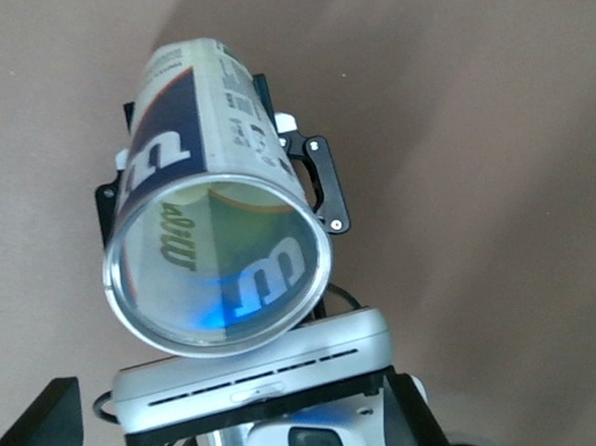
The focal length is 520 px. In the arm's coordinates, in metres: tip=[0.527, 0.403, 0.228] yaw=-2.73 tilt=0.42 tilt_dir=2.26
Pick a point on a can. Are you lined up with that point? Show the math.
Can: pixel (218, 251)
Going straight down, the gripper lands at: (222, 275)
Error right in the image ≈ -0.001 m
Error up in the image ≈ 0.002 m
Image right, in the arm's axes = (cos(yaw), sin(yaw)) = (cos(-2.73), sin(-2.73)) = (-0.916, -0.400)
Image up, in the arm's axes = (-sin(yaw), cos(yaw)) = (0.400, -0.916)
Move = error right · image right + error up · image up = -0.001 · (-0.916, -0.400) + 0.002 · (0.400, -0.916) = (0.002, -0.001) m
Target = tip + move = (0.527, 0.403) + (0.002, -0.001) = (0.529, 0.402) m
Length of the move = √(0.002² + (-0.001)²) = 0.002 m
Lined up (within 0.02 m)? 0.002 < 0.02, so yes
